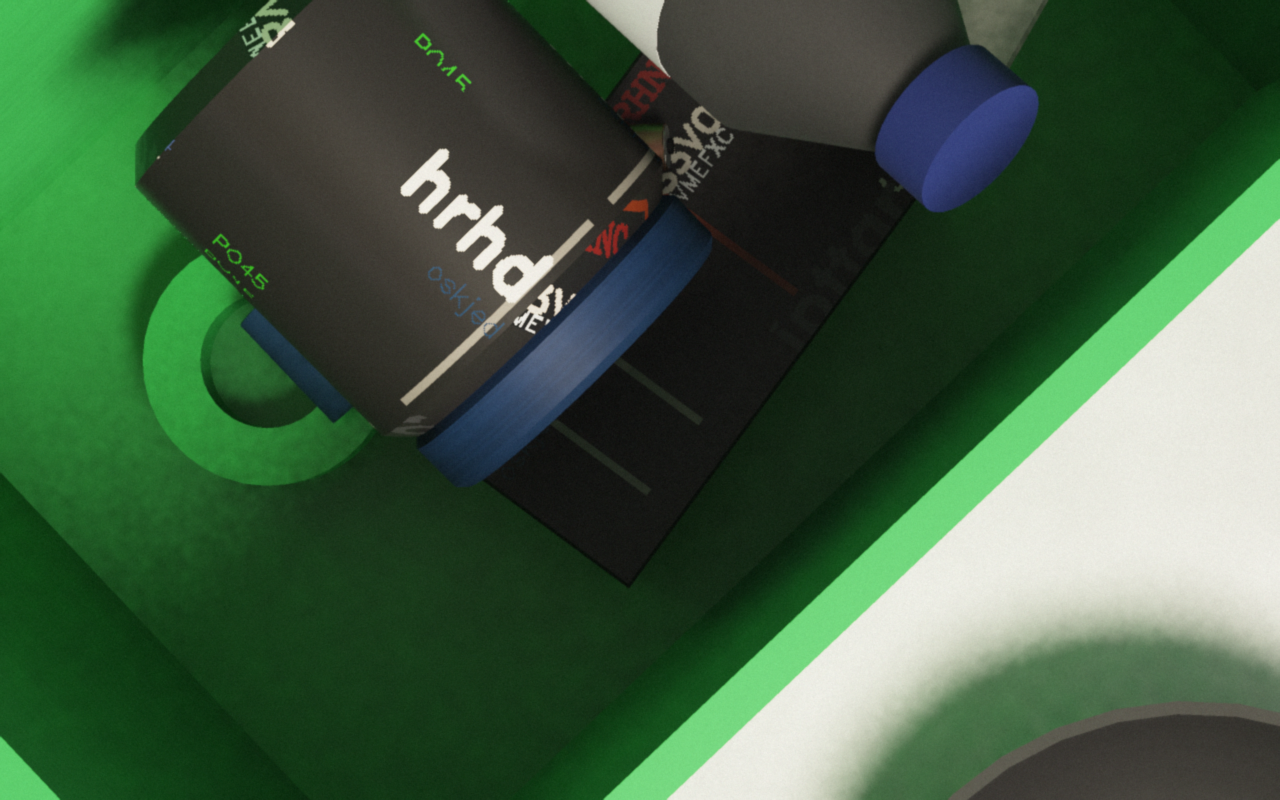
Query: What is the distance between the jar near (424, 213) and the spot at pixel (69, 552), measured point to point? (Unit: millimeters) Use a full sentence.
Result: The straight-line distance between the jar near (424, 213) and the spot at pixel (69, 552) is 190 mm.
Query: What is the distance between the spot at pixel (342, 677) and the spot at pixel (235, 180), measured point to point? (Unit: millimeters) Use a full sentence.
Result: The straight-line distance between the spot at pixel (342, 677) and the spot at pixel (235, 180) is 188 mm.
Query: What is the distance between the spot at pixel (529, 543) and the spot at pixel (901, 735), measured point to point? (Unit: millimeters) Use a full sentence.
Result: The straight-line distance between the spot at pixel (529, 543) and the spot at pixel (901, 735) is 102 mm.
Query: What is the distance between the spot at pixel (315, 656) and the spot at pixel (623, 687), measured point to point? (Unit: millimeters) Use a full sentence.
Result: The straight-line distance between the spot at pixel (315, 656) and the spot at pixel (623, 687) is 75 mm.
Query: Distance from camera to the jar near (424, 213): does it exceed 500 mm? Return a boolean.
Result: True
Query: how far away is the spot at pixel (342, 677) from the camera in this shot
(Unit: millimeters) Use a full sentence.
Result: In this image, the depth of the spot at pixel (342, 677) is roughly 802 mm.
